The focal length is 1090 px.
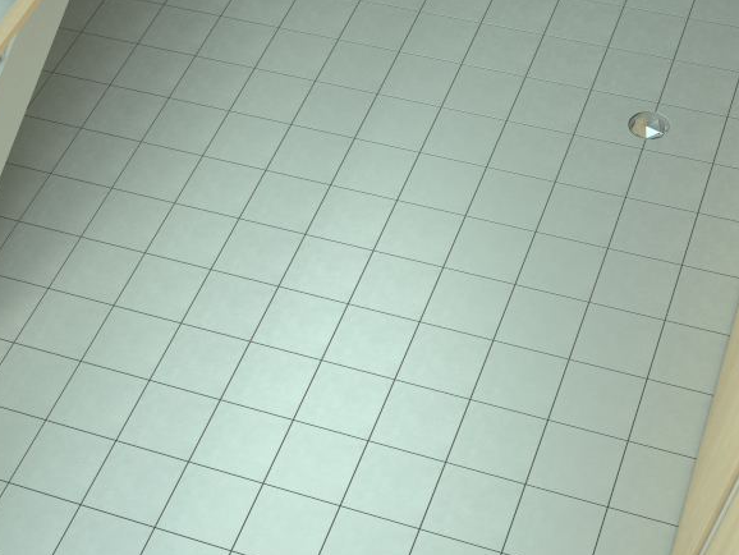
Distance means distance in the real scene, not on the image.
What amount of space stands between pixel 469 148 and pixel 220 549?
2371 millimetres

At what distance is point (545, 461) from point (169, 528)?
1487 mm

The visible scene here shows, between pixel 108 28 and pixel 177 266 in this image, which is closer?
pixel 177 266

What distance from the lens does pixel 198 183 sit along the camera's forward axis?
5.37 meters

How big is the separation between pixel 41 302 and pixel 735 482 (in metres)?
3.16

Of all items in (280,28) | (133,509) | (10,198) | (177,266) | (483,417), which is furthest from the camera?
(280,28)

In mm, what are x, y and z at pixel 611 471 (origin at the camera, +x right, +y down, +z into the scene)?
(942, 732, 4218)

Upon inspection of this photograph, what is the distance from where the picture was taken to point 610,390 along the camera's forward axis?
4486 mm

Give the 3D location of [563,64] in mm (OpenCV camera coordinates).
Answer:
(936, -975, 5862)

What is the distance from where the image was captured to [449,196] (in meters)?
5.27

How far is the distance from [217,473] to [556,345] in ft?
4.94

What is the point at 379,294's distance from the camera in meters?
4.87

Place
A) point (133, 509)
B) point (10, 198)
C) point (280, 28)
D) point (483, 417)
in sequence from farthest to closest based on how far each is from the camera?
point (280, 28), point (10, 198), point (483, 417), point (133, 509)

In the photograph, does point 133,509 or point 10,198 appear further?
point 10,198

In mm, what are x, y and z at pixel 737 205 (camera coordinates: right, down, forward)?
(1624, -288, 5178)

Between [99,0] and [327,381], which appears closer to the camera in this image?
[327,381]

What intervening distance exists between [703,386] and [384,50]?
2473 mm

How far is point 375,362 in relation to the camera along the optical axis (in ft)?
15.1

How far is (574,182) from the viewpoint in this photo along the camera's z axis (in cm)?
530

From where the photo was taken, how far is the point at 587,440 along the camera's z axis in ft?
14.2

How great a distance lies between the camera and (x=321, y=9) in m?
6.21

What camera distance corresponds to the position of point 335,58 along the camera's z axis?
5.95 metres

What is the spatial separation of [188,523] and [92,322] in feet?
3.71
